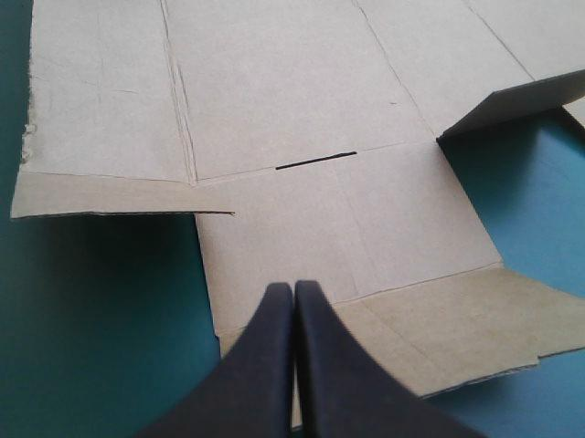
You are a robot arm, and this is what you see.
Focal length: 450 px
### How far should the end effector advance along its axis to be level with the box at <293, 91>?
about 10.3 inches

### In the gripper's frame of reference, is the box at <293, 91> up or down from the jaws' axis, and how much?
up by 0.9 inches

